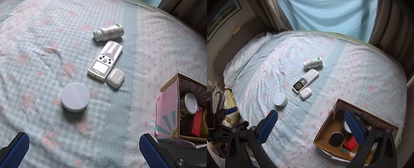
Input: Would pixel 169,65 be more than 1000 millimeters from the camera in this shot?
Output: no
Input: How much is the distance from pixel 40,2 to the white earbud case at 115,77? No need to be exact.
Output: 550 millimeters
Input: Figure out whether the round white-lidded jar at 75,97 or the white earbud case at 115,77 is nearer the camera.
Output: the round white-lidded jar
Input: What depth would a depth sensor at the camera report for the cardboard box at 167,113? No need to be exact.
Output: 318 millimeters
